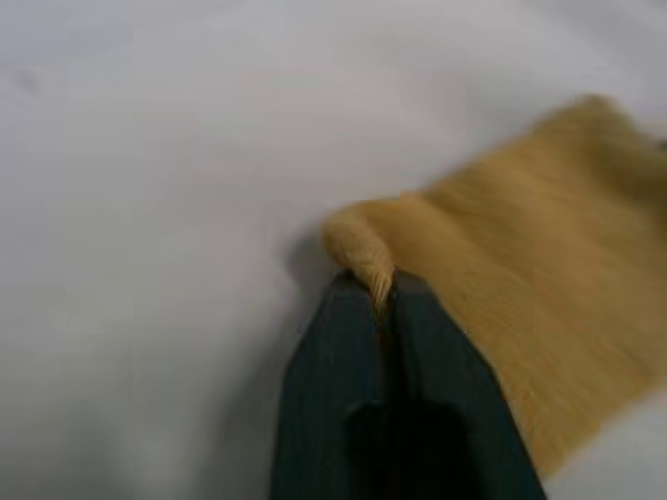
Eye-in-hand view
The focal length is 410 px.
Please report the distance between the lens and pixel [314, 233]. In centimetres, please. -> Along the camera's viewing axis, pixel [314, 233] is 10.2cm out.
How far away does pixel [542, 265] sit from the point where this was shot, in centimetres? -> Pixel [542, 265] lies at roughly 10.6cm from the camera.
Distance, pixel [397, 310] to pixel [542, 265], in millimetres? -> The distance separating pixel [397, 310] and pixel [542, 265] is roughly 54mm.
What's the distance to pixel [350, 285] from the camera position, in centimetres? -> Seen from the camera, pixel [350, 285] lies at a depth of 8.4cm.
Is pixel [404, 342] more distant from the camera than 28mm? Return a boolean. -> True
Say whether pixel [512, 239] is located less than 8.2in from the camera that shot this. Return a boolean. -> True
